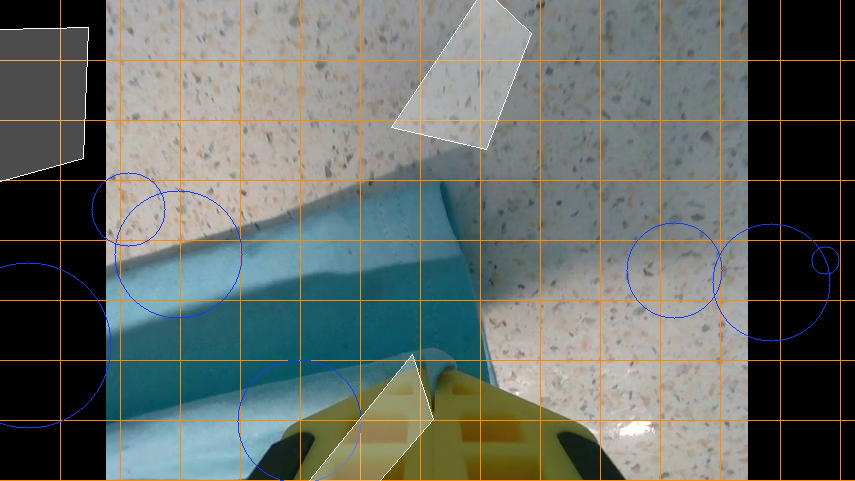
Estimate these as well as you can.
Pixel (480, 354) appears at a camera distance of 0.13 metres.
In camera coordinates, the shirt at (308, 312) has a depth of 0.14 metres.
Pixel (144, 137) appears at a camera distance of 0.15 metres.
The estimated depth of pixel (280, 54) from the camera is 0.14 metres.
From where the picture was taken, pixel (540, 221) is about 0.13 metres away.
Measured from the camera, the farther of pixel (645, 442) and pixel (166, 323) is pixel (166, 323).
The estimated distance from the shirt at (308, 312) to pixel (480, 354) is 0.06 metres.
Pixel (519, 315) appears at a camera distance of 0.13 metres.
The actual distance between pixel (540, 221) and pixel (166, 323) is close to 0.15 metres.
